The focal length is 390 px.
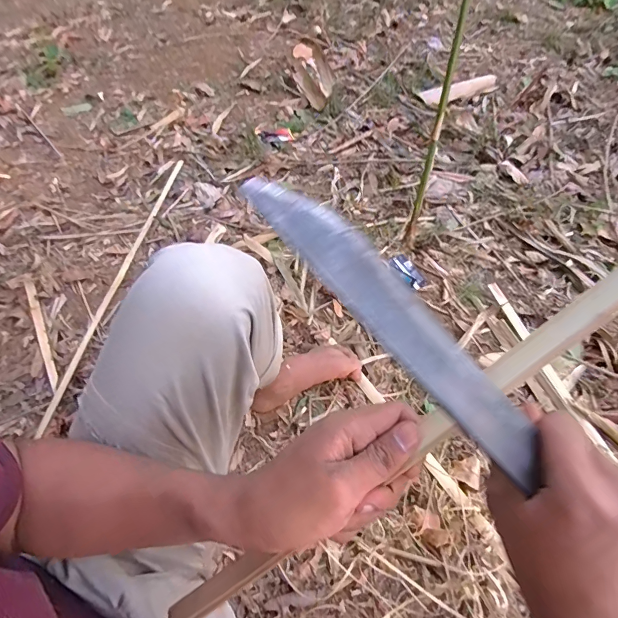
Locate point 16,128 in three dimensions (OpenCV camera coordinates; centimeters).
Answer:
(-95.3, -58.8, 127.0)

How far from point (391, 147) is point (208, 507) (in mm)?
1251

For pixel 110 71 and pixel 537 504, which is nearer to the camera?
pixel 537 504

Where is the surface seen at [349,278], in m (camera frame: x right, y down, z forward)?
(0.019, -0.014, 0.181)

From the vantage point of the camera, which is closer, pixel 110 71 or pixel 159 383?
pixel 159 383

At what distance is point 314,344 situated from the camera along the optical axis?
0.79 m

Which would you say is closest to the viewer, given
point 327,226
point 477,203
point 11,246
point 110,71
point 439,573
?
point 327,226

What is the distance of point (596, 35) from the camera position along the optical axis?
1888 millimetres

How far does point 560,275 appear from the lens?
0.95 meters

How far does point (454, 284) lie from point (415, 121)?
2.330 ft

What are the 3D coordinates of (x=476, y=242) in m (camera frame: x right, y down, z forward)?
(0.431, -0.171, 1.001)

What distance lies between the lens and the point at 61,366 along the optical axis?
0.73 m

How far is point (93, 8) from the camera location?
1971 mm

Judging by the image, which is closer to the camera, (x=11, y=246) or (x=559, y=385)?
(x=559, y=385)

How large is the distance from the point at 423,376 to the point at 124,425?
25.9 centimetres

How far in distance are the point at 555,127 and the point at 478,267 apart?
2.642 feet

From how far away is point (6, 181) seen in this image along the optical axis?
42.61 inches

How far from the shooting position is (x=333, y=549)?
58.3 centimetres

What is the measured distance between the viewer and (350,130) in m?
1.30

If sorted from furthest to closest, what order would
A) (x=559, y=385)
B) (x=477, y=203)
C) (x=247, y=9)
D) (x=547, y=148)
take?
1. (x=247, y=9)
2. (x=547, y=148)
3. (x=477, y=203)
4. (x=559, y=385)

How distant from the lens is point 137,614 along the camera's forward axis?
1.054ft

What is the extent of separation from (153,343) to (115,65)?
174.0cm

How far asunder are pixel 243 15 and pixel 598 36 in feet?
5.64
